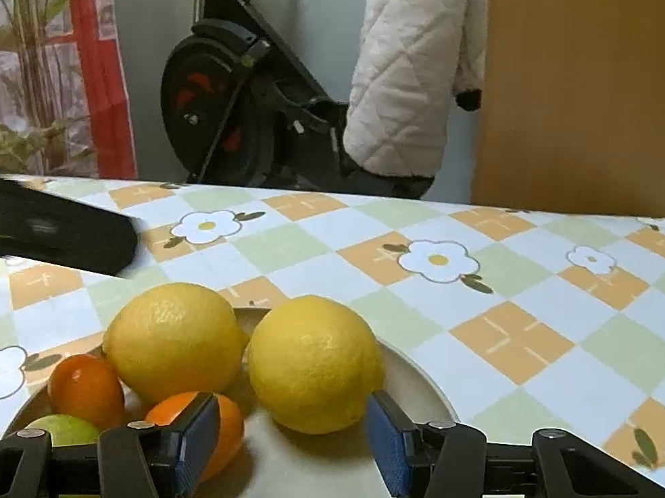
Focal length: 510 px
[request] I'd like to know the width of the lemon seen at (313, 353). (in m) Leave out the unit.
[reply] 0.054
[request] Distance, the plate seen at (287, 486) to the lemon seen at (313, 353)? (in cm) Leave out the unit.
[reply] 5.7
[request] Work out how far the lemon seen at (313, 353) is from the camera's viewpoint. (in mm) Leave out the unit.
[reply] 192
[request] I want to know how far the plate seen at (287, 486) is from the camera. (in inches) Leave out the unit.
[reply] 7.7
